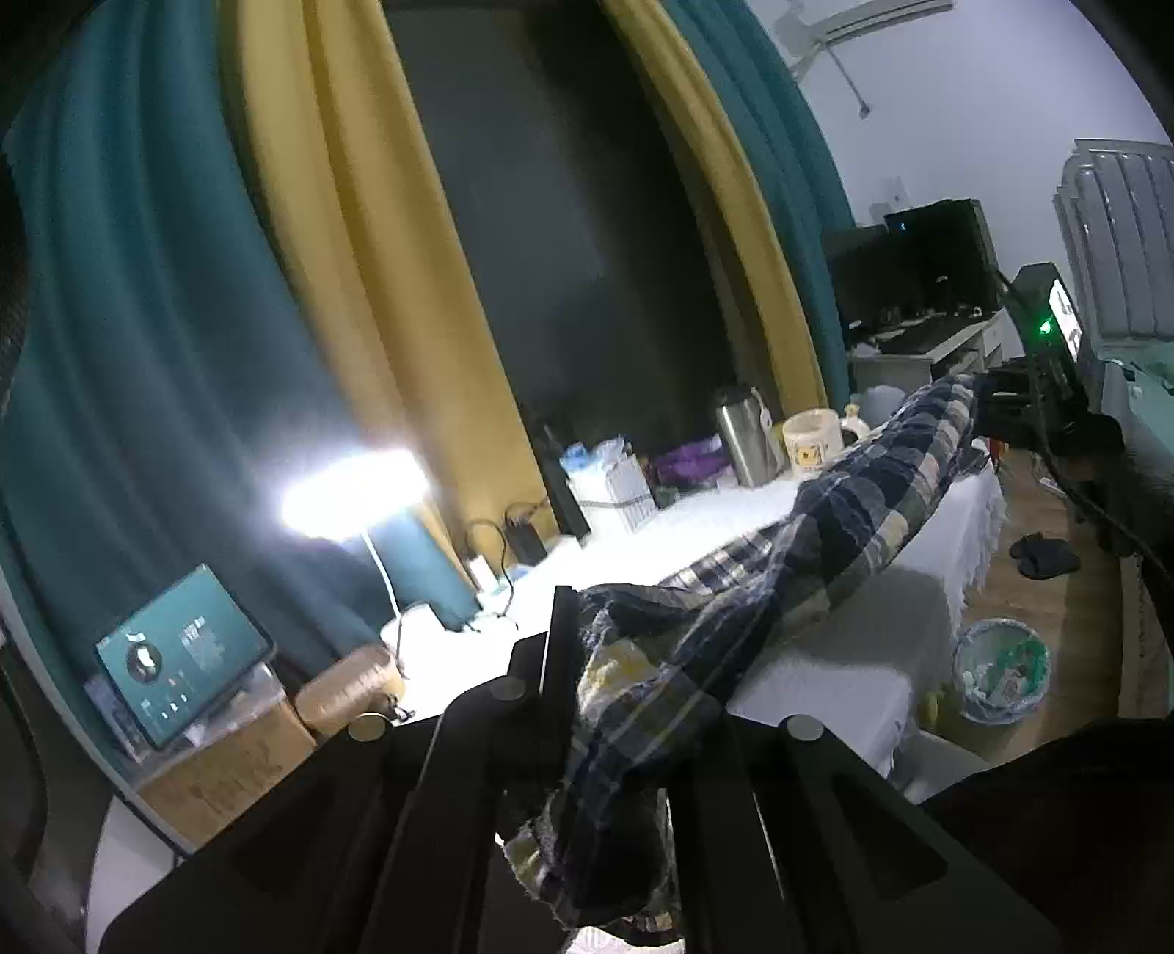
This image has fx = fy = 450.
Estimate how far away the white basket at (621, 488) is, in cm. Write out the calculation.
True span: about 11.6 cm
Edge pixels: (582, 509), (647, 486)
Span in pixels = sqrt((647 - 582)^2 + (509 - 486)^2) = 69 px
Distance = focal length * true span / span in pixels = 450 * 11.6 / 69 = 75.7 cm
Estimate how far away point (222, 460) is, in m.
0.43
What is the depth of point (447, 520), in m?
0.69
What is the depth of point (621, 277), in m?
0.86
